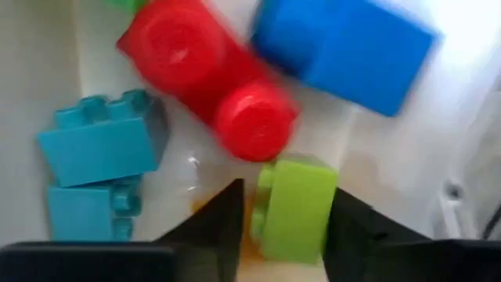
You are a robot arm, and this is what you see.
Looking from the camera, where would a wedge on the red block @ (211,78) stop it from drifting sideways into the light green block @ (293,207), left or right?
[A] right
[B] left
A
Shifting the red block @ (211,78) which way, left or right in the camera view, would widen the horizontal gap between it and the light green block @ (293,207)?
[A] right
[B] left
B
